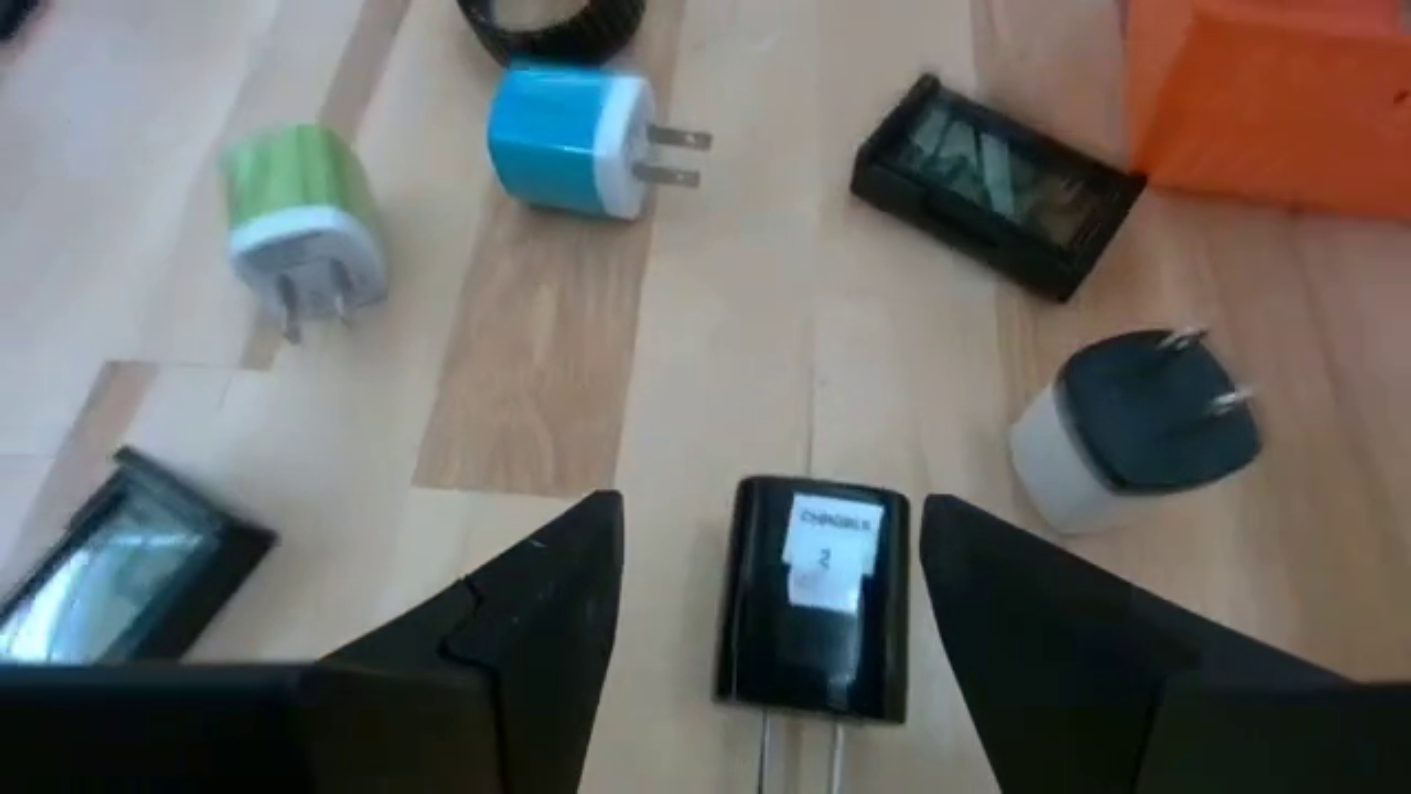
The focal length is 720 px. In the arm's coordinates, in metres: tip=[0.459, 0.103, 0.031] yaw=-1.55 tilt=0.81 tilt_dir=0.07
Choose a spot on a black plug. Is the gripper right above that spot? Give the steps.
Black plug: pixel (816, 598)
Where the gripper would land: (773, 548)
Offset right in the image ≈ 0.007 m
Offset up in the image ≈ -0.009 m
Image right, in the arm's axes = (cos(yaw), sin(yaw)) = (cos(-1.55), sin(-1.55)) = (0.021, -1.000)
Image up, in the arm's axes = (-sin(yaw), cos(yaw)) = (1.000, 0.021)
Move = offset right · image right + offset up · image up = 0.007 · (0.021, -1.000) + (-0.009) · (1.000, 0.021) = (-0.009, -0.007) m
New position = tip + move = (0.459, 0.103) + (-0.009, -0.007) = (0.450, 0.096) m
Length of the move = √((-0.009)² + (-0.007)²) = 0.011 m
Lined up (within 0.02 m)? 0.011 < 0.02, so yes
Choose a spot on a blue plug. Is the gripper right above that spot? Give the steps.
Blue plug: pixel (574, 144)
Where the gripper would land: (773, 548)
Offset right in the image ≈ -0.043 m
Offset up in the image ≈ 0.096 m
Image right, in the arm's axes = (cos(yaw), sin(yaw)) = (cos(-1.55), sin(-1.55)) = (0.021, -1.000)
Image up, in the arm's axes = (-sin(yaw), cos(yaw)) = (1.000, 0.021)
Move = offset right · image right + offset up · image up = -0.043 · (0.021, -1.000) + 0.096 · (1.000, 0.021) = (0.095, 0.045) m
New position = tip + move = (0.459, 0.103) + (0.095, 0.045) = (0.554, 0.148) m
Length of the move = √(0.095² + 0.045²) = 0.105 m
Lined up (within 0.02 m)? 0.105 ≥ 0.02, so no
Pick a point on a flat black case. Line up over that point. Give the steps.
Flat black case: pixel (993, 184)
Where the gripper would land: (773, 548)
Offset right in the image ≈ 0.057 m
Offset up in the image ≈ 0.093 m
Image right, in the arm's axes = (cos(yaw), sin(yaw)) = (cos(-1.55), sin(-1.55)) = (0.021, -1.000)
Image up, in the arm's axes = (-sin(yaw), cos(yaw)) = (1.000, 0.021)
Move = offset right · image right + offset up · image up = 0.057 · (0.021, -1.000) + 0.093 · (1.000, 0.021) = (0.094, -0.055) m
New position = tip + move = (0.459, 0.103) + (0.094, -0.055) = (0.553, 0.048) m
Length of the move = √(0.094² + (-0.055)²) = 0.109 m
Lined up already (within 0.02 m)? 0.109 ≥ 0.02, so no
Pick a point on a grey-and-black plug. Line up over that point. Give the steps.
Grey-and-black plug: pixel (1125, 428)
Where the gripper would land: (773, 548)
Offset right in the image ≈ 0.060 m
Offset up in the image ≈ 0.018 m
Image right, in the arm's axes = (cos(yaw), sin(yaw)) = (cos(-1.55), sin(-1.55)) = (0.021, -1.000)
Image up, in the arm's axes = (-sin(yaw), cos(yaw)) = (1.000, 0.021)
Move = offset right · image right + offset up · image up = 0.060 · (0.021, -1.000) + 0.018 · (1.000, 0.021) = (0.019, -0.060) m
New position = tip + move = (0.459, 0.103) + (0.019, -0.060) = (0.478, 0.043) m
Length of the move = √(0.019² + (-0.060)²) = 0.063 m
Lined up already (within 0.02 m)? 0.063 ≥ 0.02, so no
